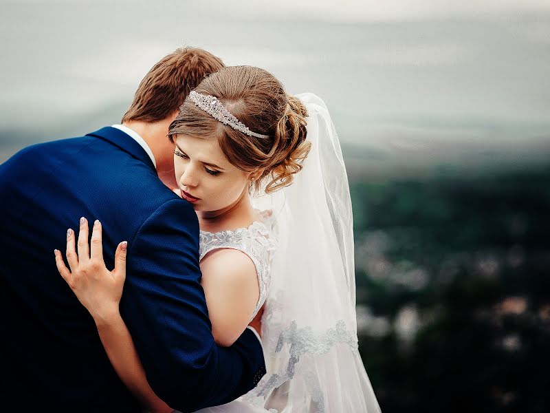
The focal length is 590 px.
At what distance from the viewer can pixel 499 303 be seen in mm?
3697

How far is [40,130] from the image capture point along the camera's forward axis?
3.42 m

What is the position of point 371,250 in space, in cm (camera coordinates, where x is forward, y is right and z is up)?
(372, 61, -28)

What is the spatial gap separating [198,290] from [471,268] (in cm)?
266

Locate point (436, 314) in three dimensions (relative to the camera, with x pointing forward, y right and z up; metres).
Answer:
(3.71, 1.02, -0.68)

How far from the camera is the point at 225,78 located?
1.64 meters

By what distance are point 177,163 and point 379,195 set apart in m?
2.31

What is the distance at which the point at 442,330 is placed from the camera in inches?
146

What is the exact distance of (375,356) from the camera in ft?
12.4

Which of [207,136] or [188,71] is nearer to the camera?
[207,136]

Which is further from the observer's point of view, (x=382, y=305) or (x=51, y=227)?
(x=382, y=305)

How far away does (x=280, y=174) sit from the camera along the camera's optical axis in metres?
1.81

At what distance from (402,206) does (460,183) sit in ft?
1.23

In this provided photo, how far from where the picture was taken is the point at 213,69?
1897 mm

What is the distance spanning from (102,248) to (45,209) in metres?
0.19

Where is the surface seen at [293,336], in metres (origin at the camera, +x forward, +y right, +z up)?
(1.91, 0.06, -0.42)

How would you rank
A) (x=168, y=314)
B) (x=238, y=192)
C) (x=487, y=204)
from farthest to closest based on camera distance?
(x=487, y=204) > (x=238, y=192) > (x=168, y=314)

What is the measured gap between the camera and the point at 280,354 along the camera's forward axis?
197 cm

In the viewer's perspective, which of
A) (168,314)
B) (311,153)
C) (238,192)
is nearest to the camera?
(168,314)

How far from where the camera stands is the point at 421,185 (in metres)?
3.64

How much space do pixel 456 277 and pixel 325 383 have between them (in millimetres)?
1937

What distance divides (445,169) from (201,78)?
2.17m

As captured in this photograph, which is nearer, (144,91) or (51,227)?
(51,227)
